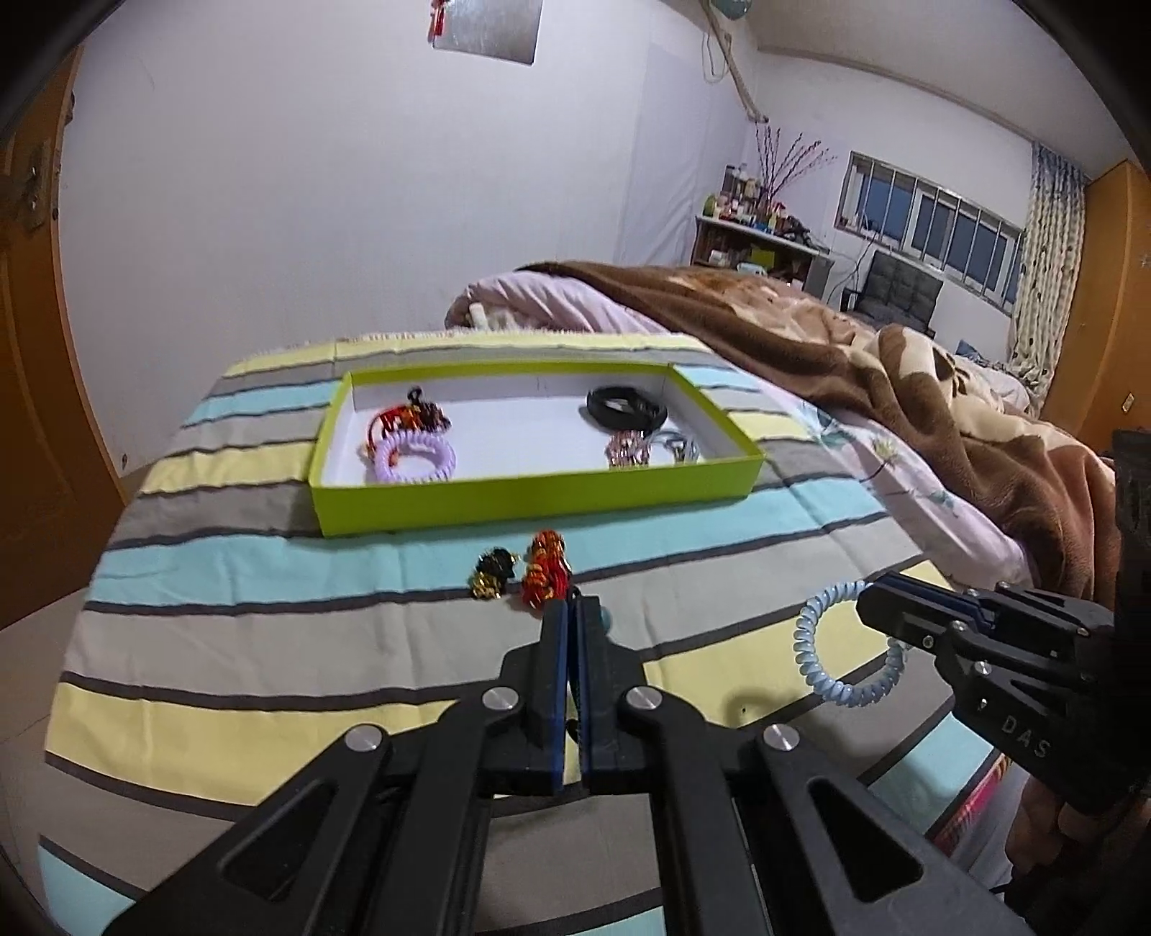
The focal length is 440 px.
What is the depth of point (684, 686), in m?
0.180
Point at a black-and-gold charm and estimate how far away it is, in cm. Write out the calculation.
Pixel: (493, 573)
Edge pixels: (480, 599), (505, 549)
Apparent span = √((505 − 480)² + (599 − 549)²) = 56 px
Actual span ≈ 2.7 cm
Depth = focal length × actual span ÷ apparent span = 440 × 2.7 ÷ 56 = 21.2 cm
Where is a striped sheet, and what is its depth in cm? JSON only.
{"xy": [288, 577], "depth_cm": 19.2}
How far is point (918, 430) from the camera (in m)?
0.534
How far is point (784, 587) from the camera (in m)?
0.233
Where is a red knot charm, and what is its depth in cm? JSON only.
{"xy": [403, 418], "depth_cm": 27.7}
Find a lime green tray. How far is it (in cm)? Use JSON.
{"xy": [533, 497], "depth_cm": 24.0}
